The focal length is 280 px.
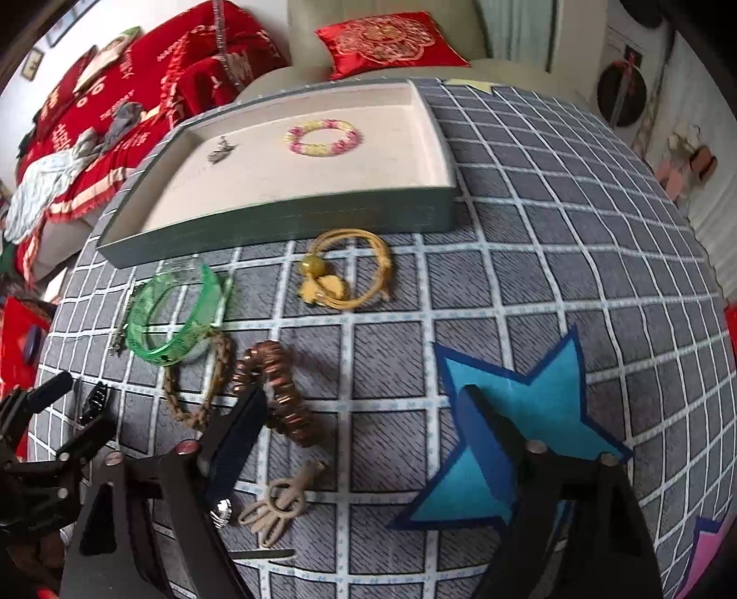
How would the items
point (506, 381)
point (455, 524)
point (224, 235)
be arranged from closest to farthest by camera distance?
point (455, 524)
point (506, 381)
point (224, 235)

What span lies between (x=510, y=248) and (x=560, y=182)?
0.363ft

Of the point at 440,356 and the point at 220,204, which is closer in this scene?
the point at 440,356

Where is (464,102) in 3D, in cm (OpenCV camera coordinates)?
(12.5, -25.8, 25.6)

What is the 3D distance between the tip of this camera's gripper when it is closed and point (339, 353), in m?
0.02

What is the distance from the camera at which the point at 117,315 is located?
0.17 m

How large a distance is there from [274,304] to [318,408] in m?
0.06

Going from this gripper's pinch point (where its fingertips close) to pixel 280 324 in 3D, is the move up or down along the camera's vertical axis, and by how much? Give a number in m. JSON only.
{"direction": "up", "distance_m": 0.032}

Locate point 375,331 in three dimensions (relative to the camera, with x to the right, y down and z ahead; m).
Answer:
(0.007, 0.008, 0.139)

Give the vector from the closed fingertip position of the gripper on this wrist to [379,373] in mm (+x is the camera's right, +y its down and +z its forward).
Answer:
(8, -9, 0)

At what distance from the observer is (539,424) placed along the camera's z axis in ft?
0.35

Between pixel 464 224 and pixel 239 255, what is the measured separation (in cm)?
14.7

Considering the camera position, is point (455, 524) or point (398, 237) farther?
point (398, 237)

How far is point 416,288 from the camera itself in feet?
0.48

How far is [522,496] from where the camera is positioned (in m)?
0.05

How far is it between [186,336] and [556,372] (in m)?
0.19

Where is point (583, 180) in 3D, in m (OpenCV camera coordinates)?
(0.205, -0.124, 0.178)

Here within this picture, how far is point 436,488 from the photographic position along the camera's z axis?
10.3 centimetres

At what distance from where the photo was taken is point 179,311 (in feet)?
0.53

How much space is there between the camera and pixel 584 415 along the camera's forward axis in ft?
0.34

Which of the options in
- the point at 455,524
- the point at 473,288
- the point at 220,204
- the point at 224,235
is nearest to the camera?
the point at 455,524

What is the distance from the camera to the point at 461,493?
100 mm

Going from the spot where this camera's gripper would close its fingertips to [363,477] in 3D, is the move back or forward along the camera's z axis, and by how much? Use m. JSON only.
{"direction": "back", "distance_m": 0.020}

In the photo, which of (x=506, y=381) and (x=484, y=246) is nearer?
(x=506, y=381)

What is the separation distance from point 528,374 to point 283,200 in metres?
0.15

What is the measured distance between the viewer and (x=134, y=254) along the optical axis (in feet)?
0.57

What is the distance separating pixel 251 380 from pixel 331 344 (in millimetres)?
44
